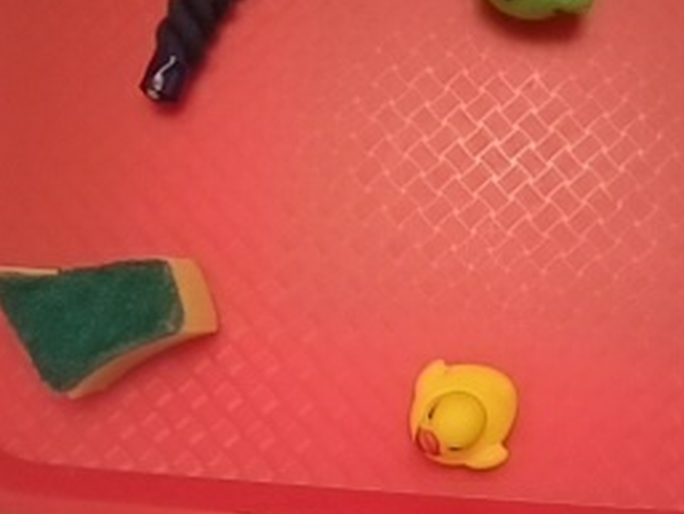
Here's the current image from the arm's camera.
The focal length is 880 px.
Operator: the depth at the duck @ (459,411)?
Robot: About 25.7 centimeters
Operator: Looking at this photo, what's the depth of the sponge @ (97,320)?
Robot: About 26.9 centimeters
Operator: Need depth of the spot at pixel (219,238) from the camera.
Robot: About 29.8 centimeters
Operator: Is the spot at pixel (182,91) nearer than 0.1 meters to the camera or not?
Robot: No
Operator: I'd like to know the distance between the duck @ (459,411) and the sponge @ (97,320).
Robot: About 11.2 centimeters
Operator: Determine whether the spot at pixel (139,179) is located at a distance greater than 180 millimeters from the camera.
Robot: Yes
